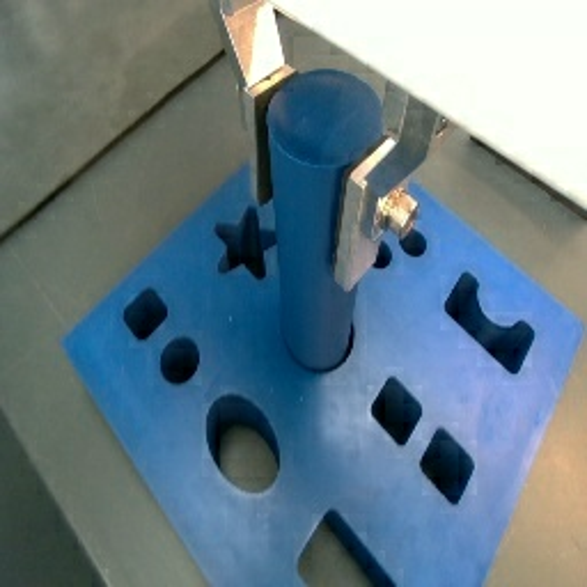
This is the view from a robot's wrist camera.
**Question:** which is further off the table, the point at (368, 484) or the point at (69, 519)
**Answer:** The one that's higher is the point at (368, 484).

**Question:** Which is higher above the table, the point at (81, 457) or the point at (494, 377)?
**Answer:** Of the point at (81, 457) and the point at (494, 377), the point at (494, 377) is higher.

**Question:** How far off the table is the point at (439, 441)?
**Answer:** Relative to the table, the height of the point at (439, 441) is 3.8 centimeters.

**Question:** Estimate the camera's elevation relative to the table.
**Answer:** The lens's height over the table is 24.5 centimeters.

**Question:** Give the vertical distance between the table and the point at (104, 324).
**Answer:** Measured up from the table, the point at (104, 324) is at 4.9 centimeters.

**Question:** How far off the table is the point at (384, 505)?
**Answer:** Relative to the table, the height of the point at (384, 505) is 4.9 centimeters.

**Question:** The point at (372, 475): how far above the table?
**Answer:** Measured up from the table, the point at (372, 475) is at 4.9 centimeters.

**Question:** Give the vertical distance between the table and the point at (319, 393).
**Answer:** Relative to the table, the height of the point at (319, 393) is 4.9 centimeters.

